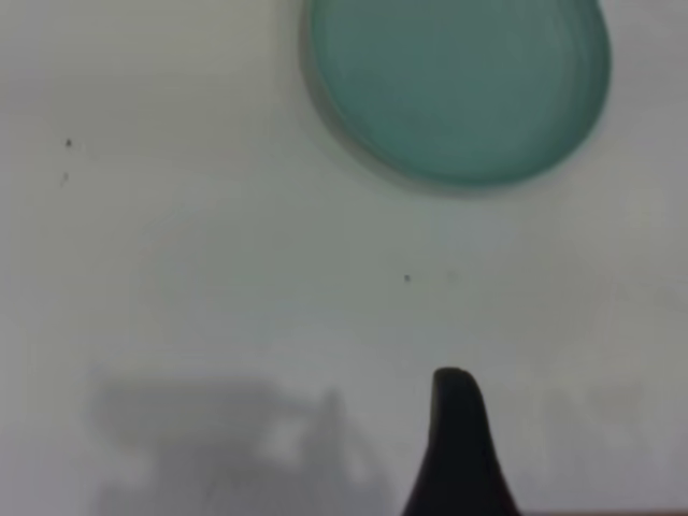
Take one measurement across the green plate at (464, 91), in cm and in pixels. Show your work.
Physical size ~ 18.1 cm
Edges: (328, 92), (606, 92)
Size in pixels = 606 - 328 = 278 px
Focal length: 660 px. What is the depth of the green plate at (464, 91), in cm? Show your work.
Distance from the camera = focal length * physical size / size in pixels = 660 * 18.1 / 278 = 43.0 cm
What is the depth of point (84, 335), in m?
0.36
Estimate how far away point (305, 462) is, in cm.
37.1
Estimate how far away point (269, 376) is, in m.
0.38
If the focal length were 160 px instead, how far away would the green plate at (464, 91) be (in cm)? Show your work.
Distance from the camera = focal length * physical size / size in pixels = 160 * 18.1 / 278 = 10.4 cm
